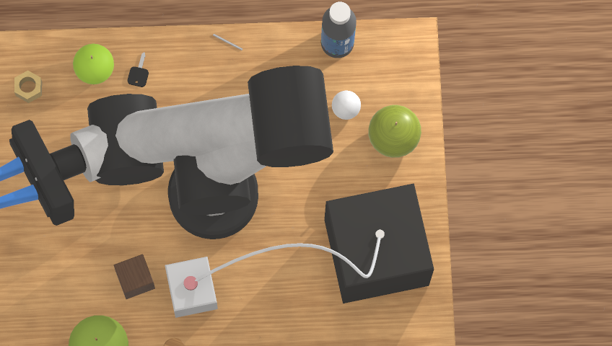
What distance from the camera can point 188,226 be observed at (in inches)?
127.52

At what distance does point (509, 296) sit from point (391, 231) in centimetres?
81.6

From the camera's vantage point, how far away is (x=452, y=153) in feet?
13.104

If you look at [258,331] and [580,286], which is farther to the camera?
[580,286]

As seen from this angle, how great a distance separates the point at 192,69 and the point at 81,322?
16.79 inches

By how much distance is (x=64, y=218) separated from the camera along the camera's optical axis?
125.40 inches

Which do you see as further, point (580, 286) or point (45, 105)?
point (580, 286)

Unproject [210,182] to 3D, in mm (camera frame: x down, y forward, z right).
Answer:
(13, 3077, -131)

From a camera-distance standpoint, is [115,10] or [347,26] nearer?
[347,26]

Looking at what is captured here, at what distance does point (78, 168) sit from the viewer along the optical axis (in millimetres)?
3204

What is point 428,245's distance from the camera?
3.155 meters

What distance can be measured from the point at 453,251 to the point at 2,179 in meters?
1.025

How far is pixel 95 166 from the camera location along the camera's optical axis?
3196 mm

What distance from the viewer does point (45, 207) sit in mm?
3171

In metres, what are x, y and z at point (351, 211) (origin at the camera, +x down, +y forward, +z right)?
(0.054, 3.164, 0.064)

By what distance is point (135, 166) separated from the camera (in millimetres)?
3187

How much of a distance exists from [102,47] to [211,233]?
32.2 cm
